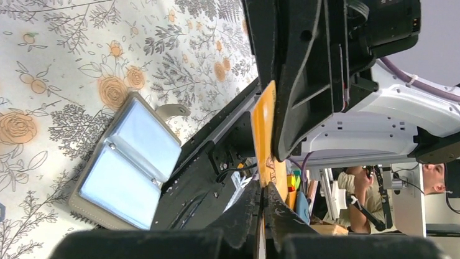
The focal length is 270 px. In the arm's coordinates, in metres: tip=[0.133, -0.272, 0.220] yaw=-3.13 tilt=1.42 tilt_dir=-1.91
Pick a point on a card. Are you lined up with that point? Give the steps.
Card: at (263, 134)
Going straight down, the gripper lands at: (37, 203)
Error right in the image ≈ -0.016 m (measured in the arm's xy plane; from this camera angle, the point appears right of the landing spot)
Error up in the image ≈ 0.024 m
Image right, in the arm's axes = (cos(yaw), sin(yaw)) = (cos(-3.13), sin(-3.13)) = (-1.000, -0.012)
Image up, in the arm's axes = (-sin(yaw), cos(yaw)) = (0.012, -1.000)
Move = error right · image right + error up · image up = -0.016 · (-1.000, -0.012) + 0.024 · (0.012, -1.000) = (0.016, -0.024) m
New position = tip + move = (0.133, -0.272) + (0.016, -0.024) = (0.149, -0.296) m
Length of the move = √(0.016² + (-0.024)²) = 0.029 m
Lined up (within 0.02 m)? 0.029 ≥ 0.02, so no
